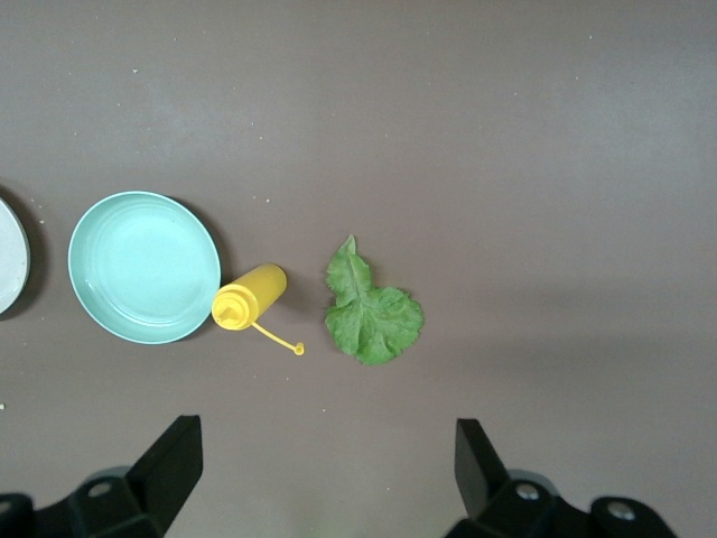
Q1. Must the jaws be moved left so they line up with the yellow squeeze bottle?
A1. yes

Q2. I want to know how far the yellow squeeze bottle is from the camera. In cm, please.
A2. From the viewpoint of this photo, the yellow squeeze bottle is 42.0 centimeters away.

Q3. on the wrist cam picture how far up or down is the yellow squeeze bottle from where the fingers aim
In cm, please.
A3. In gripper coordinates, the vertical delta from the gripper's pointing axis to the yellow squeeze bottle is 0.2 centimeters up.

